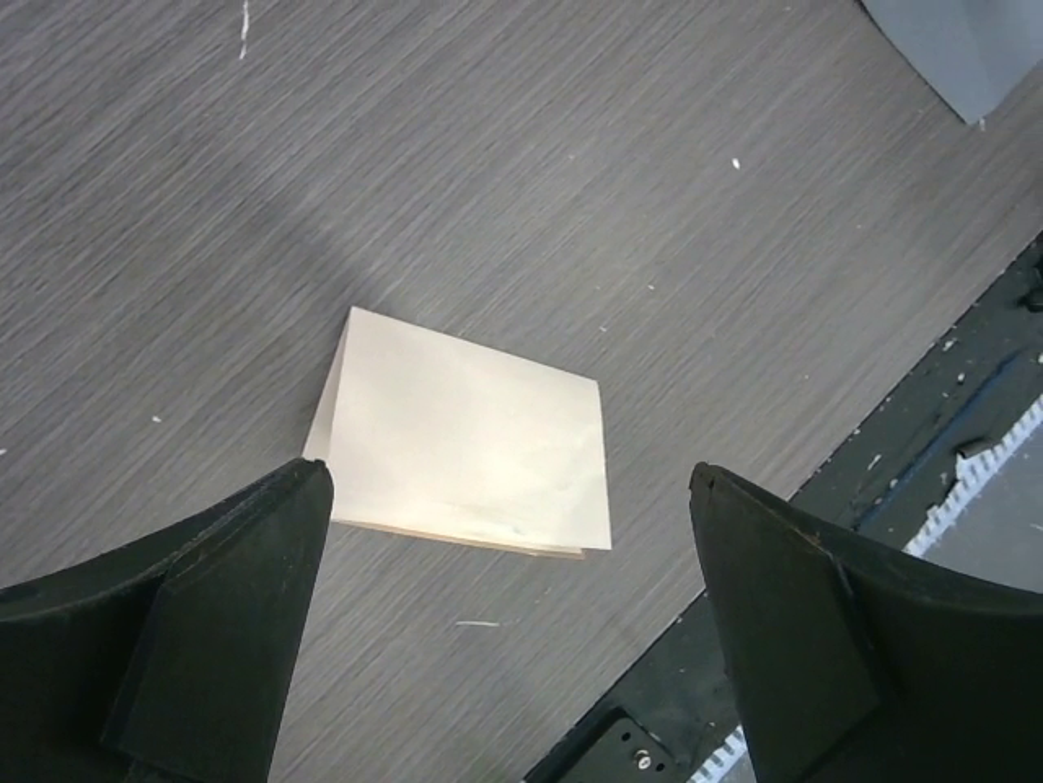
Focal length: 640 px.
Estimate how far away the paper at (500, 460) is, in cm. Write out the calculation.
Real size ~ 13.6 cm
Edge pixels: (319, 406), (605, 492)
Size in the image = sqrt((605 - 319)**2 + (492 - 406)**2) = 299 px
Depth = focal length * real size / size in the image = 640 * 13.6 / 299 = 29.1 cm
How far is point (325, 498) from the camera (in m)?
0.146
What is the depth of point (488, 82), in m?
0.284
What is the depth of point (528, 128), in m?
0.295
